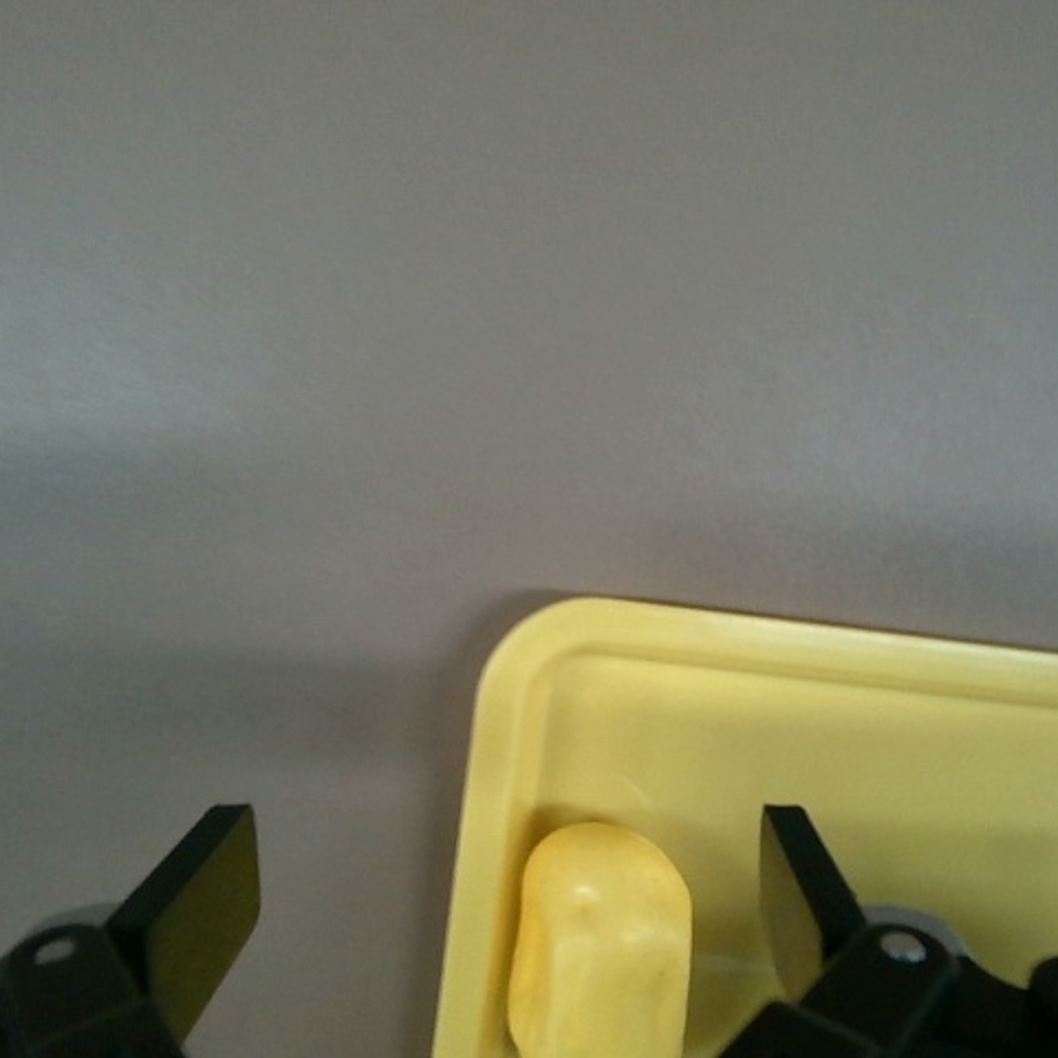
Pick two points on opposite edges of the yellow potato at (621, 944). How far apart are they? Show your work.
Actual size ~ 5.6 cm
Edge pixels: (517, 936), (691, 950)
Size in pixels = sqrt((691 - 517)**2 + (950 - 936)**2) = 175 px
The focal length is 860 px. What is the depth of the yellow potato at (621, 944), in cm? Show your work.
Depth = focal length * actual size / size in pixels = 860 * 5.6 / 175 = 27.5 cm
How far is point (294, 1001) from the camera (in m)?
0.30
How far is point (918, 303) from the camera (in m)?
0.29
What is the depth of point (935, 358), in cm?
29.5
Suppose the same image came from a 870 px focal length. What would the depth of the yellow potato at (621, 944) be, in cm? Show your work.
Depth = focal length * actual size / size in pixels = 870 * 5.6 / 175 = 27.8 cm
